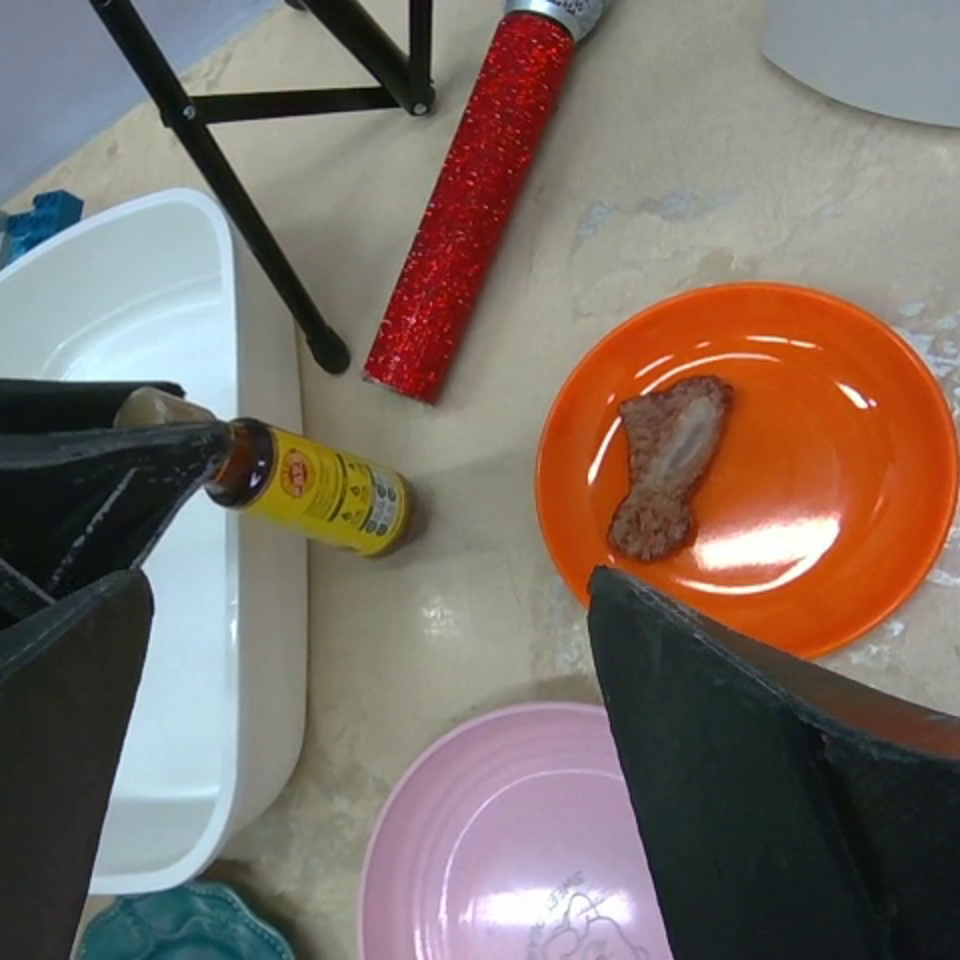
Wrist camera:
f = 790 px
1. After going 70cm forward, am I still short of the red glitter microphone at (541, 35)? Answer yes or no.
no
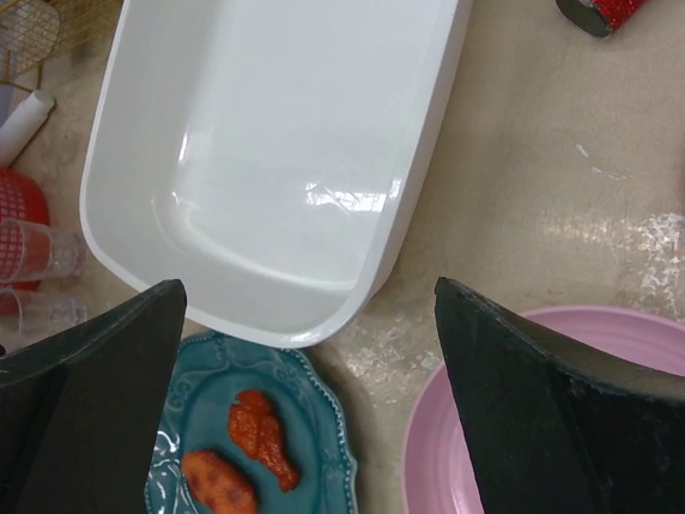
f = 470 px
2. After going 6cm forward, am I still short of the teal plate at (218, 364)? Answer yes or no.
yes
